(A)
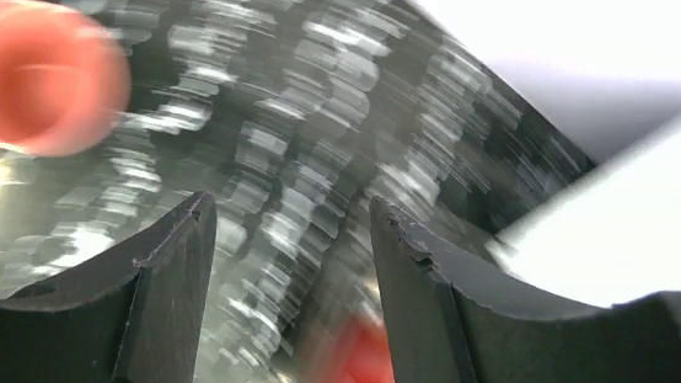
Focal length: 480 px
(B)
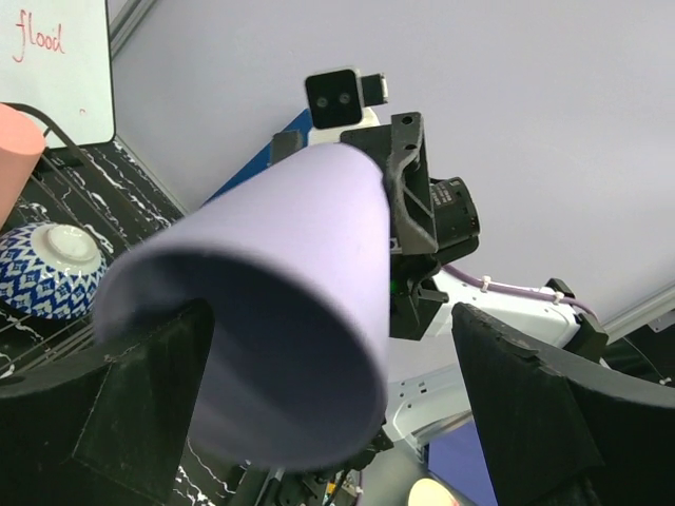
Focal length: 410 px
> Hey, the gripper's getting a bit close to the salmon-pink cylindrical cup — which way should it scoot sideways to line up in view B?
Left
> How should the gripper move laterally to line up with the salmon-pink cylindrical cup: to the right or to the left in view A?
Left
